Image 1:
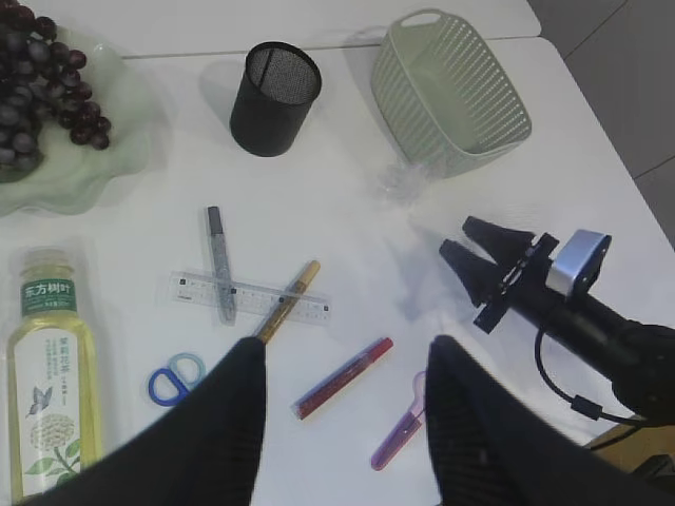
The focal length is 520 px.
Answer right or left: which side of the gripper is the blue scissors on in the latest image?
left

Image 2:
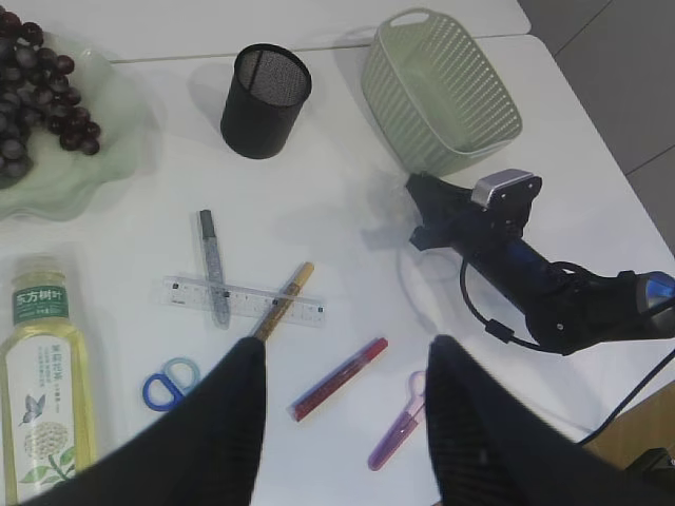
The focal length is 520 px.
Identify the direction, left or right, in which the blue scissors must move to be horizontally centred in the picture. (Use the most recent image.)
right

